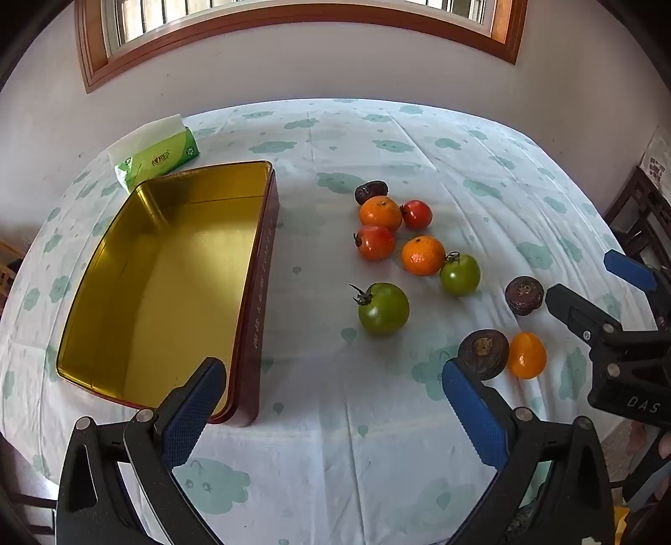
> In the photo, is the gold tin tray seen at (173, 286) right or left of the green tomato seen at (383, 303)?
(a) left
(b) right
a
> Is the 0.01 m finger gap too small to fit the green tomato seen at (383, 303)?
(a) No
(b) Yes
b
